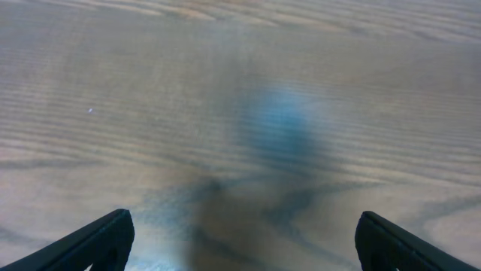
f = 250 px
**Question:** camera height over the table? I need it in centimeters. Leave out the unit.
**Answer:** 20.8

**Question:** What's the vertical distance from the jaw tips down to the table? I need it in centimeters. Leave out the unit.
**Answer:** 10.8

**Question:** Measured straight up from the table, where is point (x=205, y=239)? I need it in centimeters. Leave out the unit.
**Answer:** 0.0

